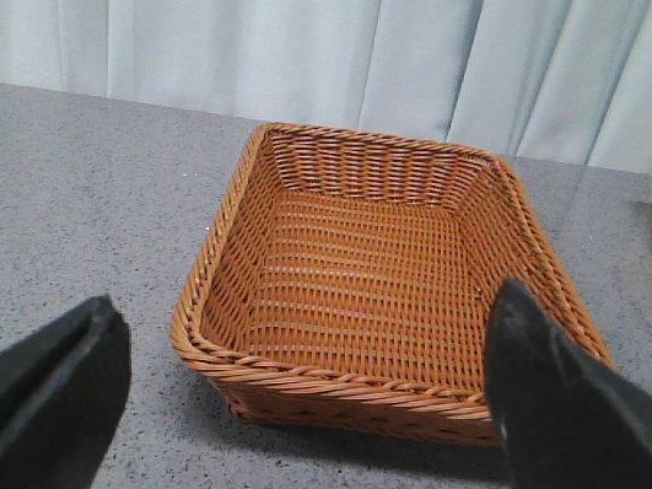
> Please tell me the depth of the spot at pixel <384, 420> as seen from the camera. Round it.
13 inches
> Determine the distance from the spot at pixel <116, 5> to the spot at pixel <90, 478>. Round it.
27 inches
> Could you tell me how far apart the spot at pixel <591, 359> and the spot at pixel <114, 41> really are? Round it.
29 inches
